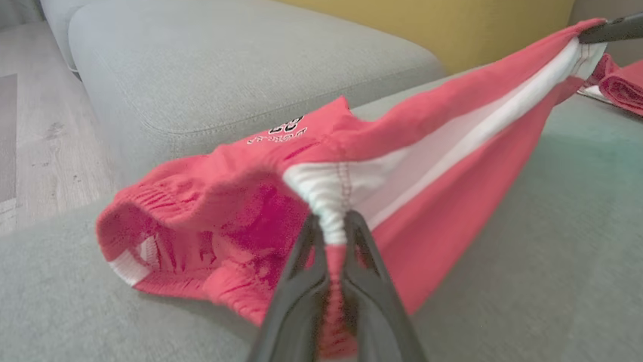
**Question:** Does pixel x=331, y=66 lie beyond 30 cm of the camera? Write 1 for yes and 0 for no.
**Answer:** 1

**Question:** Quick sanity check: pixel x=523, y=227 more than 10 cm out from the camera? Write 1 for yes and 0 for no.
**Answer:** 1

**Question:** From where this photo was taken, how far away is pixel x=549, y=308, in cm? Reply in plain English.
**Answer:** From where the picture was taken, pixel x=549, y=308 is about 18.2 cm away.

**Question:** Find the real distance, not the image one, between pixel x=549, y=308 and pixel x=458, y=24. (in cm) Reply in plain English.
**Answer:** Pixel x=458, y=24 lies at a distance from pixel x=549, y=308 of about 65.4 cm.

